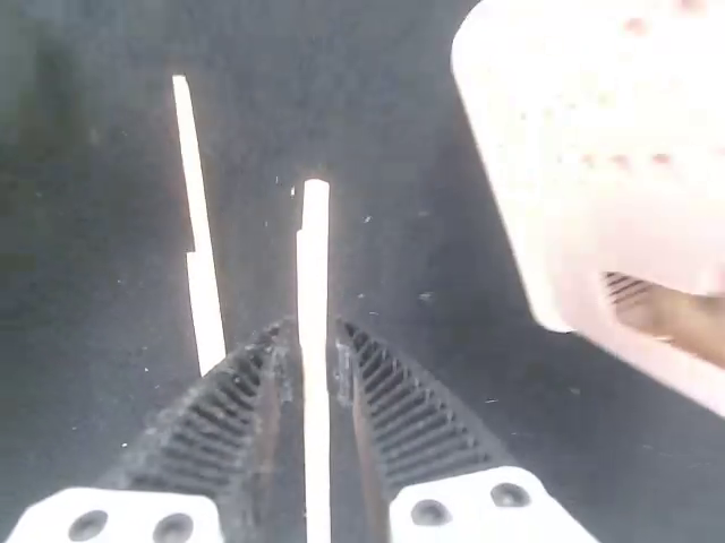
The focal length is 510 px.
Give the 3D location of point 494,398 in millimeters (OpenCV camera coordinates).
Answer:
(55, 59, 237)

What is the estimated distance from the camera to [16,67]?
17.3 centimetres

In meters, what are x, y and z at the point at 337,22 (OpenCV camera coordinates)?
(-0.014, -0.091, 0.186)

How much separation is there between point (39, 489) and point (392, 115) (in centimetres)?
21.0

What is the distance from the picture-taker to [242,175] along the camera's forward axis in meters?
0.194

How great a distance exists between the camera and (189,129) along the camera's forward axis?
18.6 centimetres

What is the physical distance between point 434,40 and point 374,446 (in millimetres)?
158

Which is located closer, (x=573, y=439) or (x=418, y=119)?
(x=418, y=119)

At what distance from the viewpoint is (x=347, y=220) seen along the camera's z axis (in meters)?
0.205

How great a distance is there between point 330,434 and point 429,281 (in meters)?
0.081

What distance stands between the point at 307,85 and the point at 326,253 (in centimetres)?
6.5

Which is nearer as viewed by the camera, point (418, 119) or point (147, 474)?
point (147, 474)

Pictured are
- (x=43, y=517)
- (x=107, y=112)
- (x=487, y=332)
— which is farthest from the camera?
(x=487, y=332)

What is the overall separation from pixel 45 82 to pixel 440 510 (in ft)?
0.615

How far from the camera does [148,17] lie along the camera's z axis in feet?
0.577

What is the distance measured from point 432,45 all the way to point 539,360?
144 millimetres

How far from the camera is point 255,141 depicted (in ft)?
0.630

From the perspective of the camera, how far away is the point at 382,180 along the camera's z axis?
20.3 cm

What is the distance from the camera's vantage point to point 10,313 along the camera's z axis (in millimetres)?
193

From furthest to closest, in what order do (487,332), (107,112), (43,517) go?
(487,332) → (107,112) → (43,517)

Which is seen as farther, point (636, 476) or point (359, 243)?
point (636, 476)

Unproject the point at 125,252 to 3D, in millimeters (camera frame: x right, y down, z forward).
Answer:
(-95, -7, 194)

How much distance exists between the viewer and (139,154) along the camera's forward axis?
0.612ft
